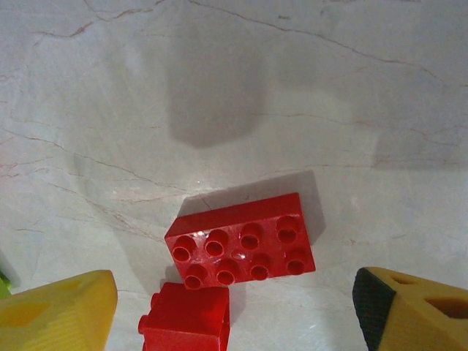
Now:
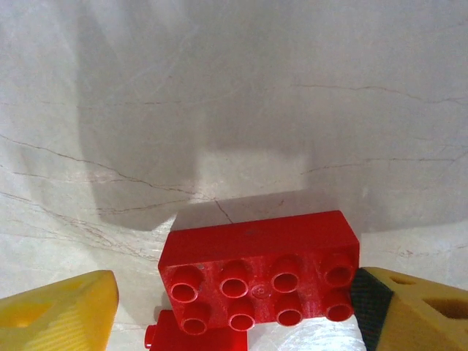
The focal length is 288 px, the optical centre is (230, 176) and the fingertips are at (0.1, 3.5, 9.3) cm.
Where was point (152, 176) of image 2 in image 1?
[156, 177]
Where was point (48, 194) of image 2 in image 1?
[89, 189]
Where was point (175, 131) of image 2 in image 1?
[170, 145]
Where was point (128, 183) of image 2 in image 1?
[140, 181]
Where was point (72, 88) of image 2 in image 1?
[106, 118]
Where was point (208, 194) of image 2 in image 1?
[194, 190]
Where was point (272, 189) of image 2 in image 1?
[240, 187]
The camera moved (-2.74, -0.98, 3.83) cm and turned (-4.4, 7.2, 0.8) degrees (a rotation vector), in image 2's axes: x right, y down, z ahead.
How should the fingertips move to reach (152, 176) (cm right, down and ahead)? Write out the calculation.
Match in image 1: (156, 177)
Lens distortion: small
Without the rotation = (156, 177) rotated by (4.4, -7.2, -0.8) degrees = (116, 156)
Disparity in x = 116 - 152 = -36 px
Pixels from centre = 116 - 230 = -114 px
Depth = (focal length * move right - pixels from centre * move ahead) / disparity = (288 * (-2.74) - (-114) * 3.83) / (-36) = (-789.12 - (-436.62)) / (-36) = -352.5 / (-36) = 9.8 cm
Right of the camera = (x - centre x) * depth / focal length = (152 - 230) * 9.8 / 288 = -2.7 cm
Down from the camera = (y - centre y) * depth / focal length = (176 - 176) * 9.8 / 288 = 0.0 cm
Offset = (right, down, depth) - fingertips = (-2.7, 0.0, 9.8) - (0.1, 3.5, 9.3) = (-2.8, -3.5, 0.5) cm
Would closing now pinch that exact spot? no
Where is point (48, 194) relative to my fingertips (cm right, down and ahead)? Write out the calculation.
Match in image 1: (89, 189)
Lens distortion: small
Without the rotation = (89, 189) rotated by (4.4, -7.2, -0.8) degrees = (41, 169)
Disparity in y = 169 - 194 = -25 px
Pixels from centre = 169 - 176 = -7 px
Depth = (focal length * move down - pixels from centre * move ahead) / disparity = (288 * (-0.98) - (-7) * 3.83) / (-25) = (-282.24 - (-26.81)) / (-25) = -255.43 / (-25) = 10.2 cm
Right of the camera = (x - centre x) * depth / focal length = (48 - 230) * 10.2 / 288 = -6.4 cm
Down from the camera = (y - centre y) * depth / focal length = (194 - 176) * 10.2 / 288 = 0.6 cm
Offset = (right, down, depth) - fingertips = (-6.4, 0.6, 10.2) - (0.1, 3.5, 9.3) = (-6.5, -2.9, 0.9) cm
Would closing now pinch that exact spot? no
